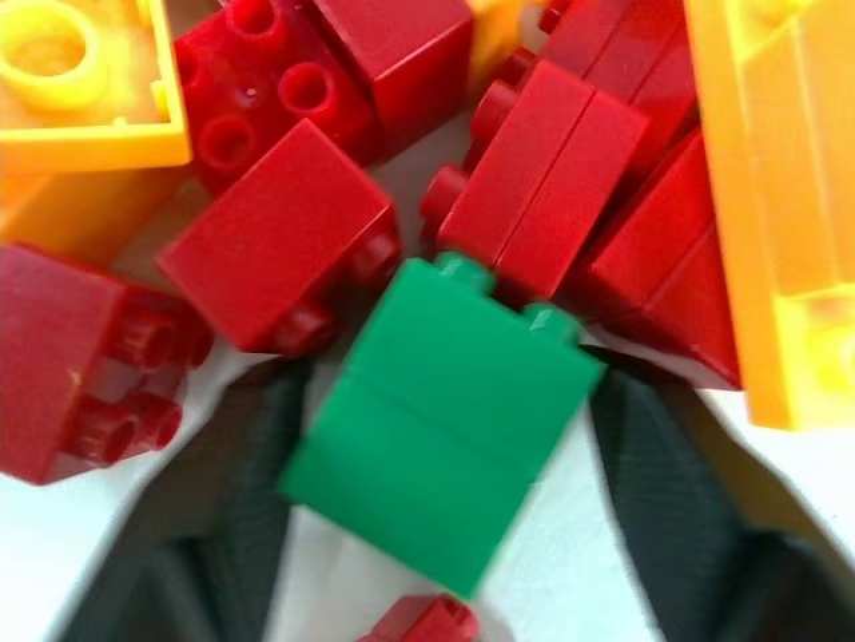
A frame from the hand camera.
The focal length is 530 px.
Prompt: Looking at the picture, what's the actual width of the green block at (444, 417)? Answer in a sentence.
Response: The real width of the green block at (444, 417) is roughly 32 millimeters.

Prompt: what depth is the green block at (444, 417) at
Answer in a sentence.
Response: In this image, the depth of the green block at (444, 417) is roughly 77 millimeters.

